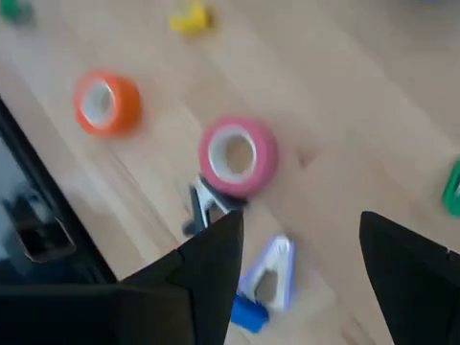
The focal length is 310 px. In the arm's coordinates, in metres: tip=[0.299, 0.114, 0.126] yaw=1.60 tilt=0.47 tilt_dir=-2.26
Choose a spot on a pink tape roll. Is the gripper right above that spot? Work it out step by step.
Pink tape roll: at (237, 155)
Spot straight below the gripper: (354, 185)
Offset right in the image ~ -0.101 m
Offset up in the image ~ 0.023 m
Image right, in the arm's axes = (cos(yaw), sin(yaw)) = (cos(1.60), sin(1.60)) = (-0.029, 1.000)
Image up, in the arm's axes = (-sin(yaw), cos(yaw)) = (-1.000, -0.029)
Move = offset right * image right + offset up * image up = -0.101 * (-0.029, 1.000) + 0.023 * (-1.000, -0.029) = (-0.020, -0.102) m
New position = tip + move = (0.299, 0.114) + (-0.020, -0.102) = (0.279, 0.012) m
Length of the move = sqrt((-0.020)**2 + (-0.102)**2) = 0.104 m
Lined up (within 0.02 m)? 0.104 >= 0.02, so no
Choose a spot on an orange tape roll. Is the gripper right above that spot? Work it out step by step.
Orange tape roll: at (107, 103)
Spot straight below the gripper: (354, 185)
Offset right in the image ~ -0.248 m
Offset up in the image ~ 0.076 m
Image right, in the arm's axes = (cos(yaw), sin(yaw)) = (cos(1.60), sin(1.60)) = (-0.029, 1.000)
Image up, in the arm's axes = (-sin(yaw), cos(yaw)) = (-1.000, -0.029)
Move = offset right * image right + offset up * image up = -0.248 * (-0.029, 1.000) + 0.076 * (-1.000, -0.029) = (-0.069, -0.250) m
New position = tip + move = (0.299, 0.114) + (-0.069, -0.250) = (0.230, -0.136) m
Length of the move = sqrt((-0.069)**2 + (-0.250)**2) = 0.259 m
Lined up (within 0.02 m)? 0.259 >= 0.02, so no
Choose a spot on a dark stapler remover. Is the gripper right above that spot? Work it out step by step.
Dark stapler remover: at (205, 205)
Spot straight below the gripper: (354, 185)
Offset right in the image ~ -0.123 m
Offset up in the image ~ -0.020 m
Image right, in the arm's axes = (cos(yaw), sin(yaw)) = (cos(1.60), sin(1.60)) = (-0.029, 1.000)
Image up, in the arm's axes = (-sin(yaw), cos(yaw)) = (-1.000, -0.029)
Move = offset right * image right + offset up * image up = -0.123 * (-0.029, 1.000) + (-0.020) * (-1.000, -0.029) = (0.024, -0.122) m
New position = tip + move = (0.299, 0.114) + (0.024, -0.122) = (0.323, -0.008) m
Length of the move = sqrt(0.024**2 + (-0.122)**2) = 0.124 m
Lined up (within 0.02 m)? 0.124 >= 0.02, so no
